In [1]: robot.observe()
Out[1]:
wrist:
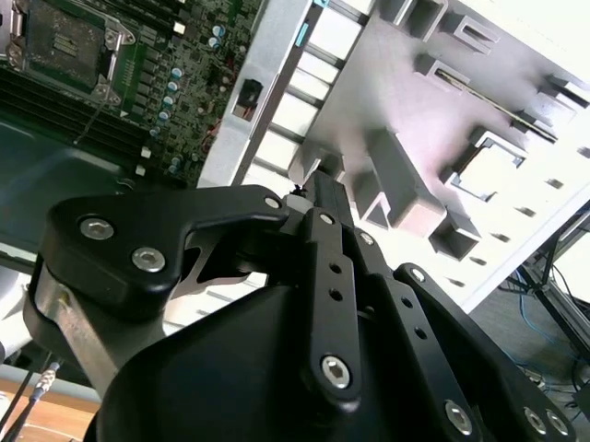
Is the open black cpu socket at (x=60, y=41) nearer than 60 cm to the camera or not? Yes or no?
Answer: yes
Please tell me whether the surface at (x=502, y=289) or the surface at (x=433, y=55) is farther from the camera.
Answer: the surface at (x=502, y=289)
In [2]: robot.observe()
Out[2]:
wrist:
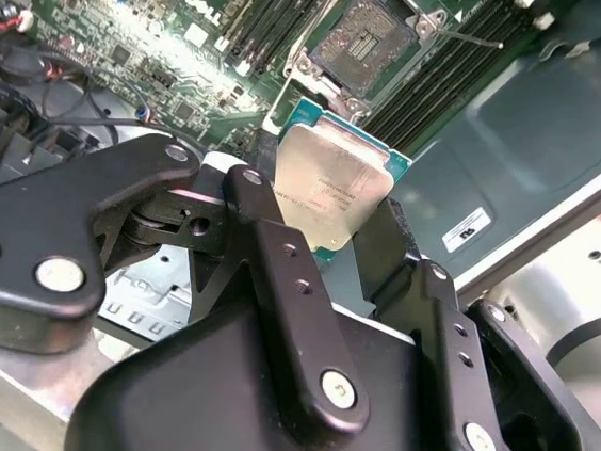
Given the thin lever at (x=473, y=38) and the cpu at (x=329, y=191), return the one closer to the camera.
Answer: the cpu
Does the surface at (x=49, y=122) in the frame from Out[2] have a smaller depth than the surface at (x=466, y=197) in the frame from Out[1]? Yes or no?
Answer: yes
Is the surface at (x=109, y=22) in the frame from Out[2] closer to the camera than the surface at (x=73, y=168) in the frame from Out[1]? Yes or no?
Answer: yes
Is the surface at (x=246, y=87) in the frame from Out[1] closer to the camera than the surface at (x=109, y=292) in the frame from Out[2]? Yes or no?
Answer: yes
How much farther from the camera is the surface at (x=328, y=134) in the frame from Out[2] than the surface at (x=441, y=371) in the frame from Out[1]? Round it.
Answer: 6 cm
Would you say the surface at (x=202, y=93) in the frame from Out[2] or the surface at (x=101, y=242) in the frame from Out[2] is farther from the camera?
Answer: the surface at (x=202, y=93) in the frame from Out[2]
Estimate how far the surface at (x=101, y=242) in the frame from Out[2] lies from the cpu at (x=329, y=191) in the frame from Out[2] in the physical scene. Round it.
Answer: 8 cm
